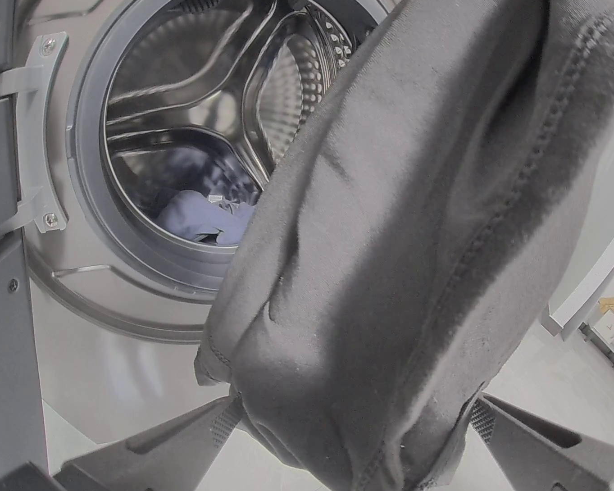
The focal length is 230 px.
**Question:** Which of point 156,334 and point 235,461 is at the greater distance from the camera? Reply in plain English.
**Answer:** Looks like point 235,461.

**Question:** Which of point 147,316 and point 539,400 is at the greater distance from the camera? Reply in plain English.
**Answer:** Looks like point 539,400.

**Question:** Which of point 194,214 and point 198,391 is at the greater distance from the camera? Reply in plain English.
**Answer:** Looks like point 194,214.

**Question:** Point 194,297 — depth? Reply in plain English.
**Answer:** 233 millimetres or so.

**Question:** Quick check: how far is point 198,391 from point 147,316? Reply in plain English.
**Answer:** About 180 millimetres.

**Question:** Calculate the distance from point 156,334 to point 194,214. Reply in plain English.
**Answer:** They're about 220 millimetres apart.

